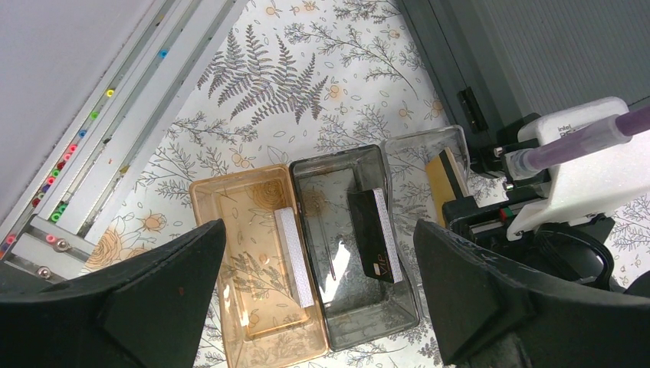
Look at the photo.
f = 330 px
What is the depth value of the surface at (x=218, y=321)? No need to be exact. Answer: The distance from the camera to the surface at (x=218, y=321) is 12 in.
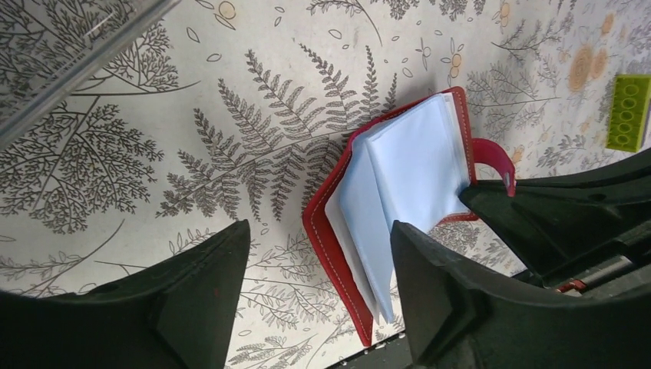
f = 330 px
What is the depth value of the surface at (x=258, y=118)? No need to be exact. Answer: The distance from the camera to the surface at (x=258, y=118) is 7 in.
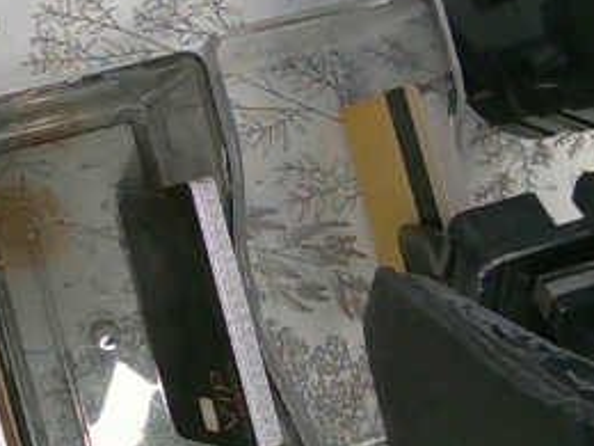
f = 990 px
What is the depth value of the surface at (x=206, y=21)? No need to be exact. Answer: The distance from the camera to the surface at (x=206, y=21) is 14 in.
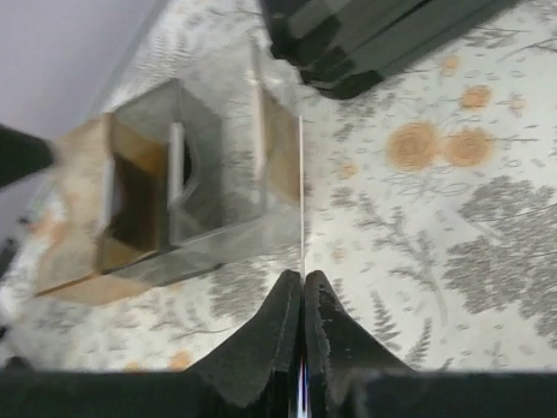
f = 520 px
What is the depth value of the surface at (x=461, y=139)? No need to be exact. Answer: The distance from the camera to the surface at (x=461, y=139) is 14 in.
